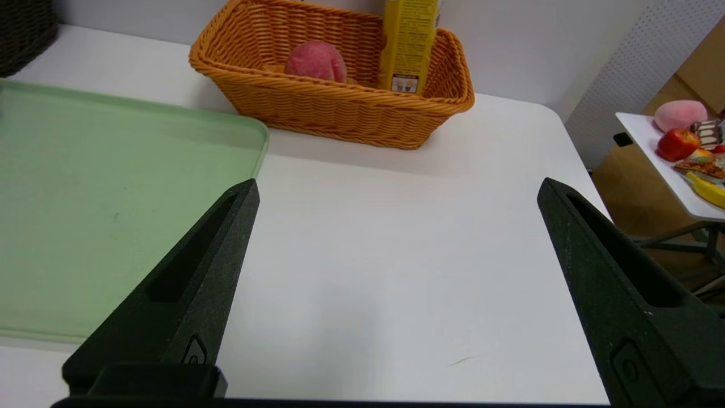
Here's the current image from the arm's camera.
Input: What's the distance between point 117,79 and point 339,97 (cm)?
Output: 30.8
Input: Distance of point 571,230 from the lens (cm)?
Output: 10.7
Input: depth of point 131,39
Give it in cm.
Output: 52.8
Input: Which is more close to camera, point 681,209 or point 339,97?
Output: point 339,97
Input: What's the camera's distance to point 117,79 (cm)?
Output: 46.1
